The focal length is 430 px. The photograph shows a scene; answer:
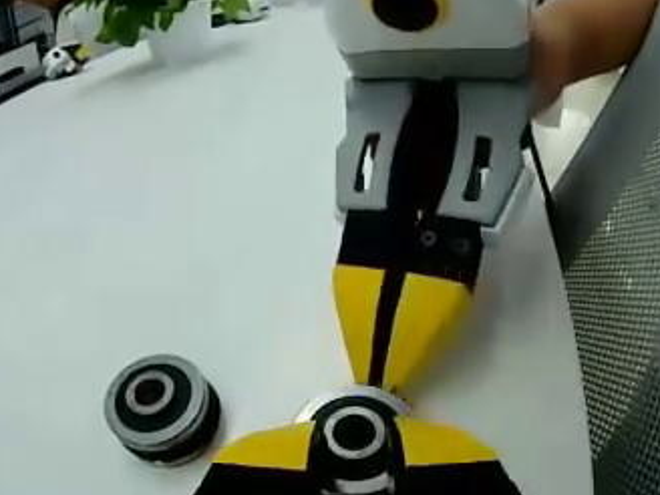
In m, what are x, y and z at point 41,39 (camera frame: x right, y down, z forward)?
(-1.894, -1.280, 2.023)

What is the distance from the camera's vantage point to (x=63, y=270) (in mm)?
243

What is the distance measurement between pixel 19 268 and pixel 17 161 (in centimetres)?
30.2

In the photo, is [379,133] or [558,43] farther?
[558,43]

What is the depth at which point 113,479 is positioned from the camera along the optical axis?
13.1cm

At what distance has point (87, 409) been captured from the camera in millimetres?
158

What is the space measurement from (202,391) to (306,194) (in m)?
0.172

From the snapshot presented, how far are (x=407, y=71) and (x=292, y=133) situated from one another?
23.5 centimetres

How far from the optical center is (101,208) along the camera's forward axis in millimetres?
306

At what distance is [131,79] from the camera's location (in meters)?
0.737

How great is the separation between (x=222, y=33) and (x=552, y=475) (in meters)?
1.303

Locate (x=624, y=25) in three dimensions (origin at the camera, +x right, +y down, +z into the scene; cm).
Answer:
(18.3, -14.2, 19.5)

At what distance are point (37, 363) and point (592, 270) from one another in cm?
30.0

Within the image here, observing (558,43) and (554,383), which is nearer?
(554,383)

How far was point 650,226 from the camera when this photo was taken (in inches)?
6.41

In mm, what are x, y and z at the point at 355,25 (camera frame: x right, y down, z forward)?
(8, -80, 139)

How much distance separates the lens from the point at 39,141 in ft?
1.623

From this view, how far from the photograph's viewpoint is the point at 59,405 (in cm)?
15.9

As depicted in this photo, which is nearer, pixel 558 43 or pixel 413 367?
pixel 413 367

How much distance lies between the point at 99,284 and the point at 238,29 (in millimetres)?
1184

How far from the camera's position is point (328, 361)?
0.174 metres

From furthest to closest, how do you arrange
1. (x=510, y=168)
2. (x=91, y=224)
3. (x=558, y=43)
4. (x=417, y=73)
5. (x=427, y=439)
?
1. (x=91, y=224)
2. (x=558, y=43)
3. (x=417, y=73)
4. (x=510, y=168)
5. (x=427, y=439)

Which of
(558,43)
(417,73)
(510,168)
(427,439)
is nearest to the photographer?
(427,439)
